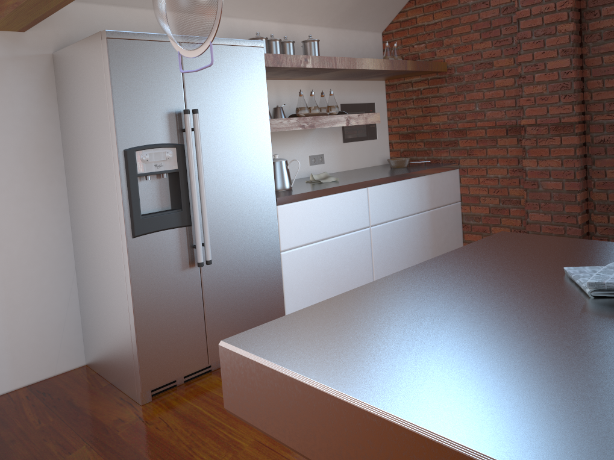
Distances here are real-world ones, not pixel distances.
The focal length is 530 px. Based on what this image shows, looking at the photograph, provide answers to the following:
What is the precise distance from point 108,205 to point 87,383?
3.31ft

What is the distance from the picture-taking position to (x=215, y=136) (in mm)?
2746

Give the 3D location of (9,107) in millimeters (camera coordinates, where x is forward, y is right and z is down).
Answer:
(2715, -1558, -639)

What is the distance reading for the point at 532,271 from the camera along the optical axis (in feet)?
3.97

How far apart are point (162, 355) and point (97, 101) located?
1.27 meters

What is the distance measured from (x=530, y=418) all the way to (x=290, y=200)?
8.37 feet

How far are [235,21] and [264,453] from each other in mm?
2740

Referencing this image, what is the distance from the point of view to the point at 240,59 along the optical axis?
2.80 metres

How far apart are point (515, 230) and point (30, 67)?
3518 millimetres

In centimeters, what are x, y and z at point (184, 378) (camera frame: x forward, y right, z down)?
(284, -63, 75)

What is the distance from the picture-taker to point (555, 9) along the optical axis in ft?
11.3

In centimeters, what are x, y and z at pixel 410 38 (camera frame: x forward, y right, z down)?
(448, 91, -167)

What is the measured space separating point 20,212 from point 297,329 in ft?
7.82

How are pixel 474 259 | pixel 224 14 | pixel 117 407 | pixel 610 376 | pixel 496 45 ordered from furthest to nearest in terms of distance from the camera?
pixel 496 45, pixel 224 14, pixel 117 407, pixel 474 259, pixel 610 376

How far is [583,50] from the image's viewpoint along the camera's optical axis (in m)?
3.50

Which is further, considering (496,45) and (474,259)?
(496,45)

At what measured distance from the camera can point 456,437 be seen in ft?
2.08

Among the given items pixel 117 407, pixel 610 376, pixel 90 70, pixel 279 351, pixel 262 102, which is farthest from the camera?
pixel 262 102

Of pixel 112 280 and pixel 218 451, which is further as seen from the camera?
pixel 112 280

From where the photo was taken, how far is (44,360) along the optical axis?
3003mm

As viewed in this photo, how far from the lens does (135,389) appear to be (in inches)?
105

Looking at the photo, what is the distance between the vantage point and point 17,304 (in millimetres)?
2872

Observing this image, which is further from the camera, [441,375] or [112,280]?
[112,280]
